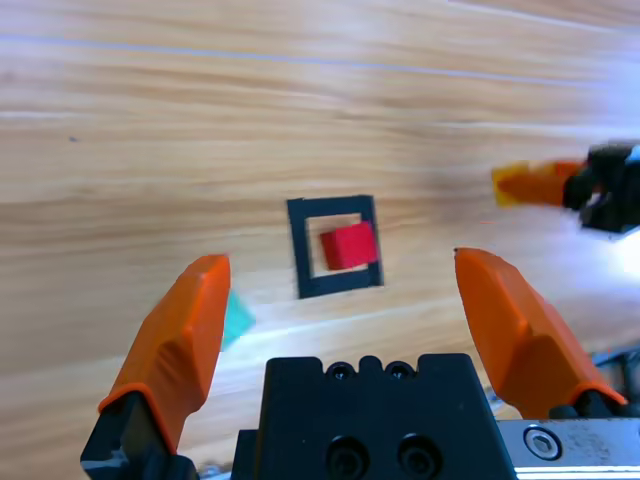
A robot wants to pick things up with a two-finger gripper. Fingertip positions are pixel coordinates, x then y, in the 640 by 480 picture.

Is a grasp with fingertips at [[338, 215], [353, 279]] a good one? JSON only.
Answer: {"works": true}

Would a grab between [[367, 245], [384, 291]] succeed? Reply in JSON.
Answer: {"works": false, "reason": "finger_hits_object"}

